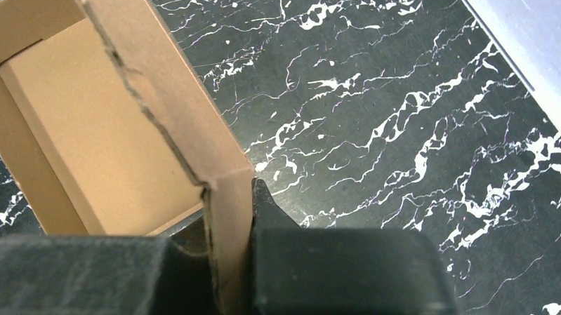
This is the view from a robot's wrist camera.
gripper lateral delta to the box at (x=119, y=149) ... 0.146 meters left
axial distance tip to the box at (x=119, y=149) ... 0.130 meters
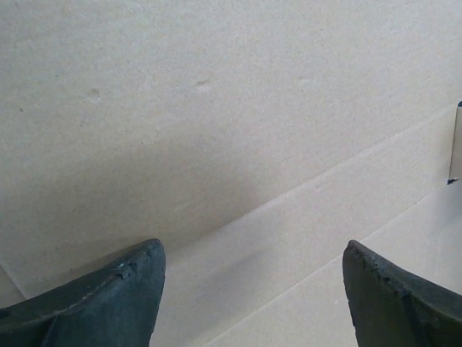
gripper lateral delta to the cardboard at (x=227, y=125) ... 0.009 meters left
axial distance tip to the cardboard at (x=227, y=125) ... 0.034 meters
